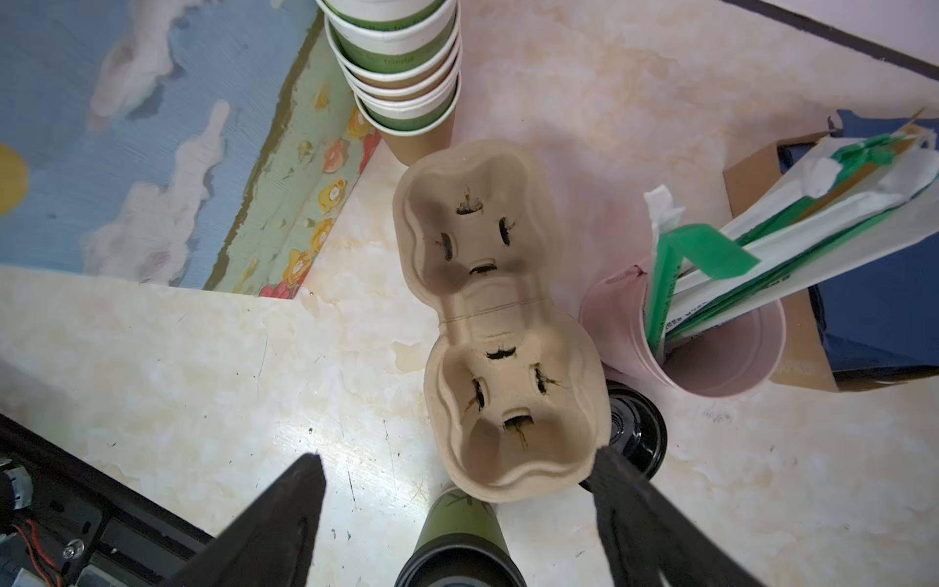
Q1. Between the stacked cups @ (401, 55) and the straw wrappers @ (820, 231), which has the larger pixel column number, counting from the image's left edge: the stacked cups @ (401, 55) or the straw wrappers @ (820, 231)?
A. the stacked cups B. the straw wrappers
A1. B.

Q2. If someone pokes the left side of the stacked cups @ (401, 55) from the camera's perspective, does it slide farther or closer with respect to the straw wrappers @ (820, 231)?
A. closer B. farther
A2. A.

